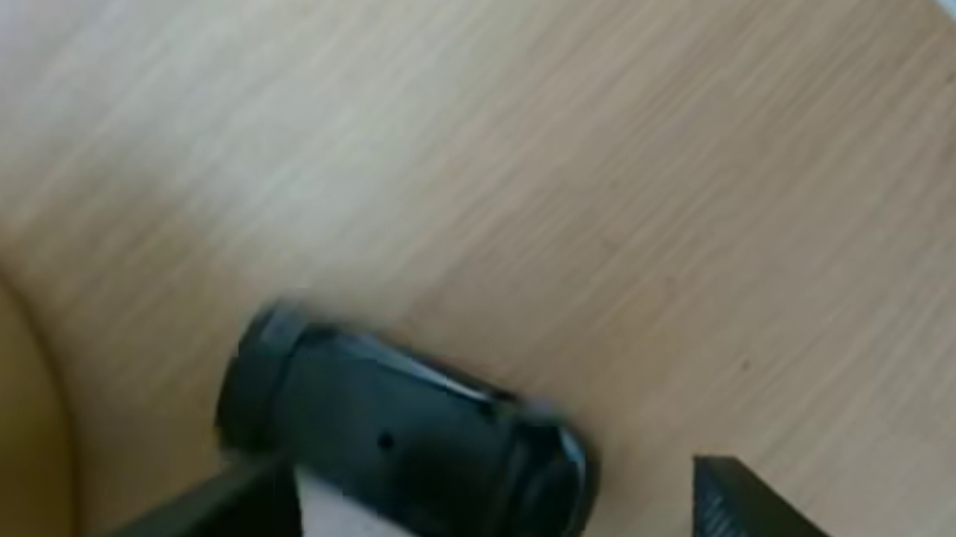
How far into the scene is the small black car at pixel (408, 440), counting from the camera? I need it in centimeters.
14.9 centimeters
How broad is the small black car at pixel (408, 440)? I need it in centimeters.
2.9 centimeters
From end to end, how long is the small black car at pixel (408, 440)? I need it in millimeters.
73 millimeters
